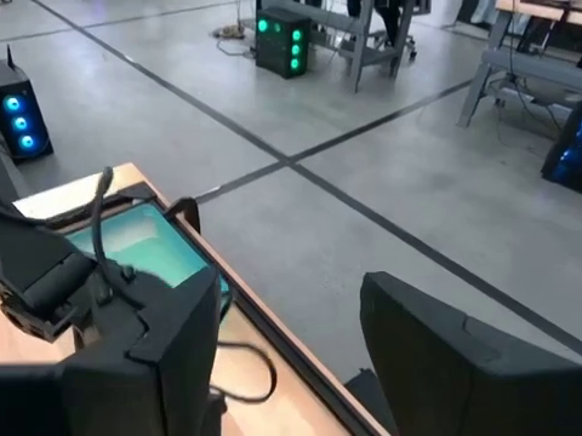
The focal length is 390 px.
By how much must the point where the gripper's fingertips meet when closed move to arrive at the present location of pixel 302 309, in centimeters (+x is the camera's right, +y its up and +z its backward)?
(4.3, -35.9, -153.1)

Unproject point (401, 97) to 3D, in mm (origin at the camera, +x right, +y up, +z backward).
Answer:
(911, 1002, -3351)

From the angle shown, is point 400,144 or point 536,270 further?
point 400,144

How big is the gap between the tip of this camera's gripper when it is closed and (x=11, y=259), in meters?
0.29

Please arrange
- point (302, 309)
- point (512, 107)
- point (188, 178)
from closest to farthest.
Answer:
point (302, 309) → point (188, 178) → point (512, 107)

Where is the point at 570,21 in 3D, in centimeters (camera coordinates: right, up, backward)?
(149.5, 106.0, -224.0)

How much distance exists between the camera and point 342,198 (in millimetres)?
2247

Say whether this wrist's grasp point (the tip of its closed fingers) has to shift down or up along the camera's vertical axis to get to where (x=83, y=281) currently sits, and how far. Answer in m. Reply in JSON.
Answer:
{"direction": "down", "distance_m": 0.036}

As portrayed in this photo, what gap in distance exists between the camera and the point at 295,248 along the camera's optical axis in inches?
75.03

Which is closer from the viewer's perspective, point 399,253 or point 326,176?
point 399,253

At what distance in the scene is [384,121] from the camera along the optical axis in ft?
9.81

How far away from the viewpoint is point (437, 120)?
305.1 cm

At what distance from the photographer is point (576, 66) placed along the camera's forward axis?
249.0cm

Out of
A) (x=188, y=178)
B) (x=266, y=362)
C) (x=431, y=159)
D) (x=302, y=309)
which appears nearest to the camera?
(x=266, y=362)

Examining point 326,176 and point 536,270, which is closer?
point 536,270

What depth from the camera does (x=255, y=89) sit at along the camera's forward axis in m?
3.30

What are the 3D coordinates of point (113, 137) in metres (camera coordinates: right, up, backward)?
(-1.207, 0.548, -2.574)

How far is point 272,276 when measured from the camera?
5.793 ft

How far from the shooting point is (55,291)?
0.30 metres

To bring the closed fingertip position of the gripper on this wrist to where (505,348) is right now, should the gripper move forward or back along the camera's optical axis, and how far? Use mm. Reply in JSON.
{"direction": "back", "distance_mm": 44}

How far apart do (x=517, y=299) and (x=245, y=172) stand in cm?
151.6

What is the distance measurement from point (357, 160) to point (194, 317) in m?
2.54

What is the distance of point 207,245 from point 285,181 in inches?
66.32

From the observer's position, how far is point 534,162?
266.8cm

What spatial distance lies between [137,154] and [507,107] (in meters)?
2.88

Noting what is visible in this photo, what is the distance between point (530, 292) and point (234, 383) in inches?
68.21

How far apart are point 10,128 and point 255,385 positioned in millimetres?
2347
